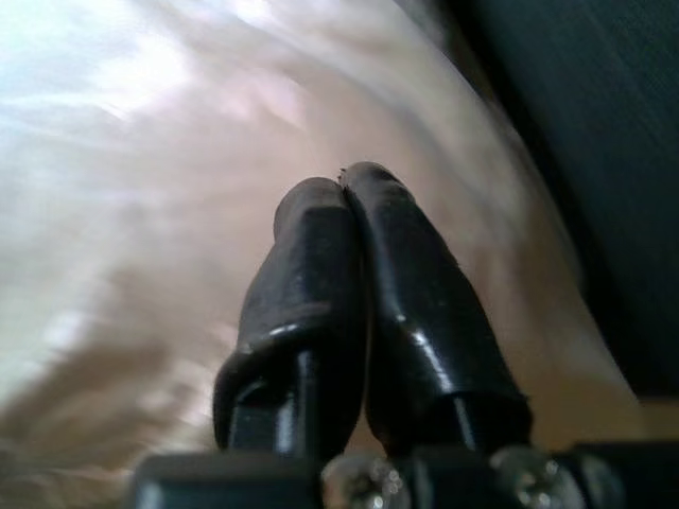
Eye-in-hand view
> From where this photo was taken, how far away is the spot at pixel (x=357, y=169)?
8.9 cm.
> Identify the one closer to the camera: the spot at pixel (x=532, y=120) or the spot at pixel (x=654, y=45).
The spot at pixel (x=654, y=45) sits closer.
> In the actual world, the spot at pixel (x=532, y=120) is how far from the spot at pixel (x=623, y=134)?
About 8.8 cm apart.
> Which is the more faraway one, the spot at pixel (x=628, y=90) or the spot at pixel (x=602, y=271)?
The more distant is the spot at pixel (x=602, y=271).
